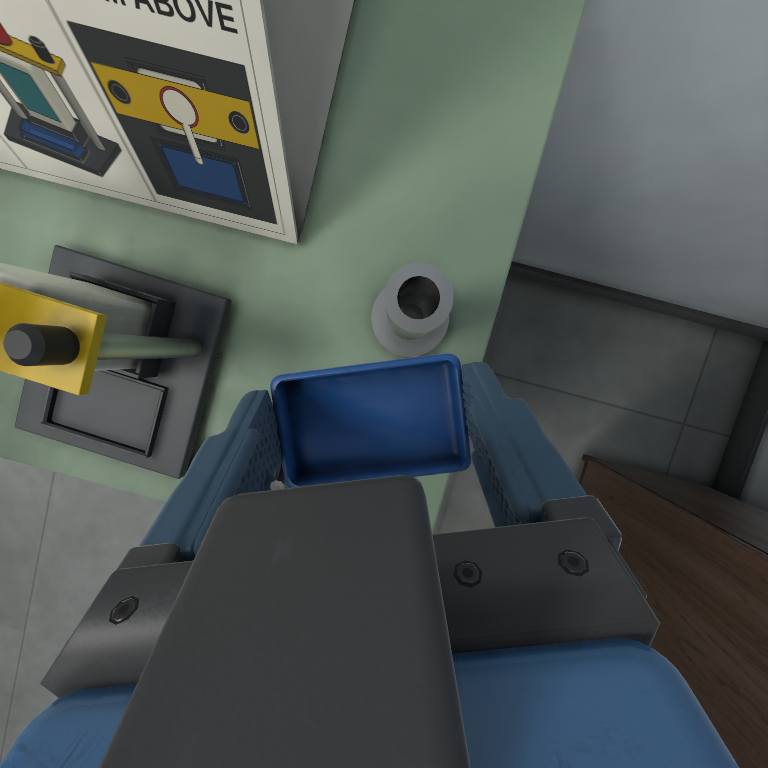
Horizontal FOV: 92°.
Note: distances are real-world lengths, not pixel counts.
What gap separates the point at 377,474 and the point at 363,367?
4.6cm

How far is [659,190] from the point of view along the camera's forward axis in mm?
518

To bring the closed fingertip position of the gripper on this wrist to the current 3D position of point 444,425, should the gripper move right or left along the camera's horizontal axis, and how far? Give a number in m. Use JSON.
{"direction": "right", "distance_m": 0.034}

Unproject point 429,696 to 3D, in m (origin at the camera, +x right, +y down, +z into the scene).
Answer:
(0.004, 0.027, 0.032)

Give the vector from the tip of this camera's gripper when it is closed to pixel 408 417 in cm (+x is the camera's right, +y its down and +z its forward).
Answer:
(1.7, 0.6, 0.8)

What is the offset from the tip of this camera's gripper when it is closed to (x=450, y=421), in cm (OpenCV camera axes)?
(3.6, 0.8, 0.7)

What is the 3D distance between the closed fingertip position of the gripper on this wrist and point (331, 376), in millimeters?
22

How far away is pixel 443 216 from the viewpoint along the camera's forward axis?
0.28 metres

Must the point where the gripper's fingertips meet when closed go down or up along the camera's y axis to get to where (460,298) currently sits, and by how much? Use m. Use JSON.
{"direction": "up", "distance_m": 0.075}

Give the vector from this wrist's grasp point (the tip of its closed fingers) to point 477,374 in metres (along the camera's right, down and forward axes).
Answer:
(0.042, -0.012, -0.019)

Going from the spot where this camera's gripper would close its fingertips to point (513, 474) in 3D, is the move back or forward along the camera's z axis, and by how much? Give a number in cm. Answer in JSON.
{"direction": "back", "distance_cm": 6.3}

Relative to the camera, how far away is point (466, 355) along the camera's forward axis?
0.958 ft

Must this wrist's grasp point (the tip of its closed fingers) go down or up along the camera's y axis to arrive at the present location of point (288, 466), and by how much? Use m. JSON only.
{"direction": "down", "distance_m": 0.027}

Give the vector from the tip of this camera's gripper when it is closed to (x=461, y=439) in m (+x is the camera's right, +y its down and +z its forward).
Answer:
(0.039, 0.015, -0.003)

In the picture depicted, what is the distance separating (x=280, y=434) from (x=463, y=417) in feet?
0.25

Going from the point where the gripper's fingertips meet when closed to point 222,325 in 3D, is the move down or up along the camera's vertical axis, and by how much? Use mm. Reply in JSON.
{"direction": "up", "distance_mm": 54}

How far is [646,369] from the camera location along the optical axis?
3.517 ft

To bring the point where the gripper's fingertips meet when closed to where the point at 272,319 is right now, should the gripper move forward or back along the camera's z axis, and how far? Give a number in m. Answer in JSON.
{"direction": "forward", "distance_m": 0.136}

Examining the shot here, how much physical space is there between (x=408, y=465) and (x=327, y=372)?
0.178 feet

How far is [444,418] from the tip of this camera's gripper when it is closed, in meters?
0.04
